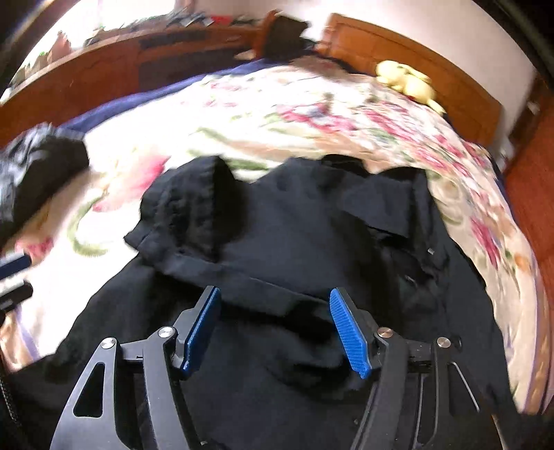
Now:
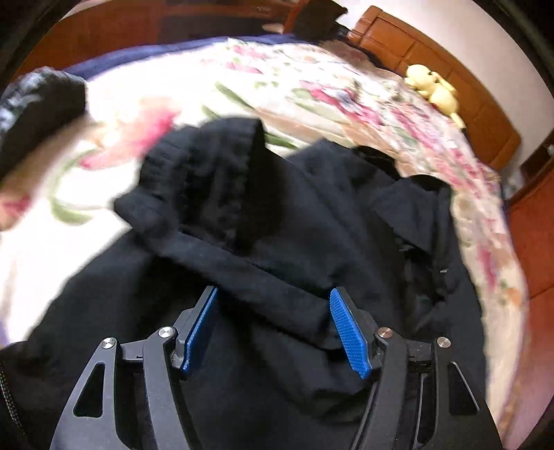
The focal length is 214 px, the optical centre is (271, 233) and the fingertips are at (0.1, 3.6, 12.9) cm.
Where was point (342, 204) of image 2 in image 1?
[312, 210]
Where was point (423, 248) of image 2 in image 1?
[401, 233]
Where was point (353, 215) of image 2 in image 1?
[324, 218]
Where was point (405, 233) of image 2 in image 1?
[378, 223]
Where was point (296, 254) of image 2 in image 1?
[271, 256]
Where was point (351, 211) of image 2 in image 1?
[322, 215]
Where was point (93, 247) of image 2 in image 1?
[110, 273]
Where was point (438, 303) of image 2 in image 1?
[427, 282]
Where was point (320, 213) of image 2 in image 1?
[293, 221]
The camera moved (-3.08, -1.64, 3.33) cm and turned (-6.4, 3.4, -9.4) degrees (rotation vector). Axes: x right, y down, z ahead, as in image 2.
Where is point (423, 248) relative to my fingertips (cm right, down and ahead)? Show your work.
Same point in image 1: (401, 233)
Lens distortion: too large to triangulate
Depth ~ 18.4 cm
Right of the camera ~ 16.1 cm
Down from the camera ~ 1.5 cm
Offset = (right, down, depth) - fingertips = (16.1, 1.5, 18.4) - (0.1, 3.6, 12.9) = (16.0, -2.1, 5.5) cm
Between the fingers? no
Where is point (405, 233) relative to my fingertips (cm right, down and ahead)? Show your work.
Same point in image 1: (378, 223)
Lens distortion: too large to triangulate
Depth ~ 18.9 cm
Right of the camera ~ 13.7 cm
Down from the camera ~ -0.1 cm
Offset = (right, down, depth) - fingertips = (13.7, -0.1, 18.9) - (0.1, 3.6, 12.9) = (13.6, -3.7, 6.0) cm
Between the fingers? no
